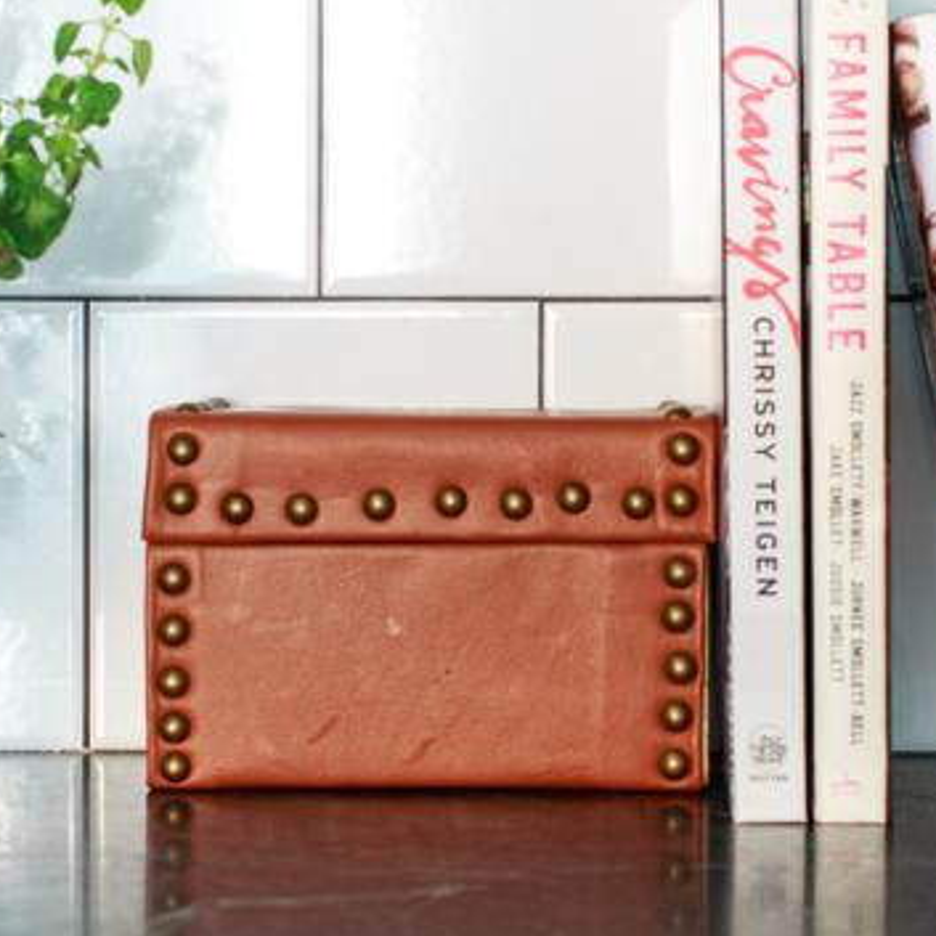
estimated 3D distance, the white book spine at pixel (847, 372) to the studded leather box at pixel (430, 597)	14 cm
the leather box lid at pixel (425, 473)–the surface at (361, 86) distance	19 cm
depth at the studded leather box at pixel (430, 597)	125 cm
the surface at (340, 462) distance from the surface at (791, 356)	14 cm
